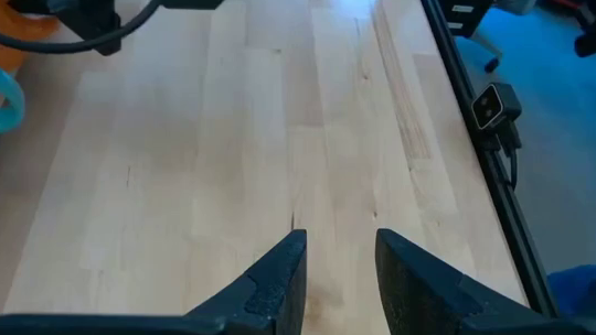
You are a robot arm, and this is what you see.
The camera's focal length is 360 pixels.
Out of the surface at (579, 242) and the surface at (332, 255), the one further from the camera is the surface at (579, 242).
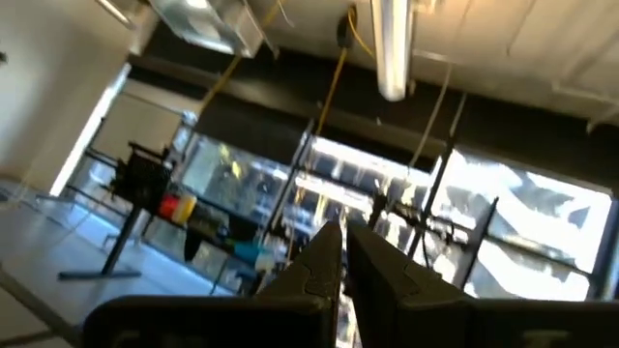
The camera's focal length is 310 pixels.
Out of the surface at (375, 166) and the surface at (566, 83), the one further from the camera is the surface at (375, 166).
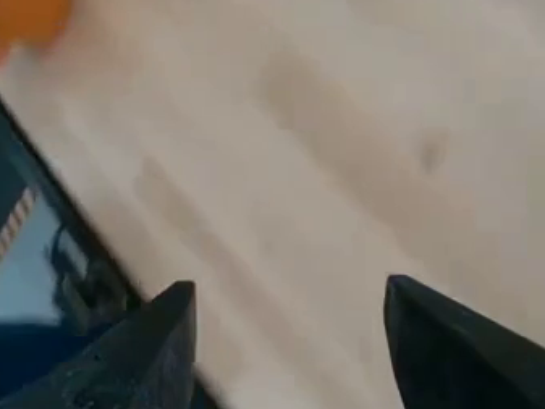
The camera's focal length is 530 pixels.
Out of the surface at (299, 105) and the surface at (91, 267), the one further from the camera is the surface at (91, 267).
